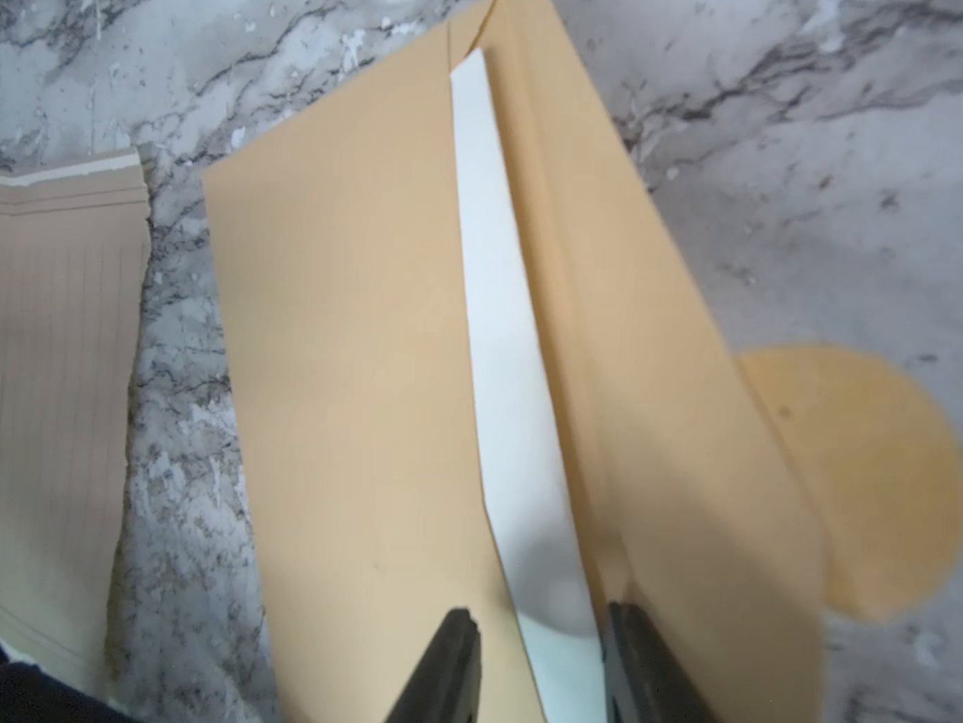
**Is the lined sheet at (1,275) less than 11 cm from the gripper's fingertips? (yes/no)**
No.

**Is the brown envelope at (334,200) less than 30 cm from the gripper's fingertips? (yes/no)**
Yes.

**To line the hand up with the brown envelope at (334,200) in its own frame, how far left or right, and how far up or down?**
5.5 cm to the left and 7.0 cm up.

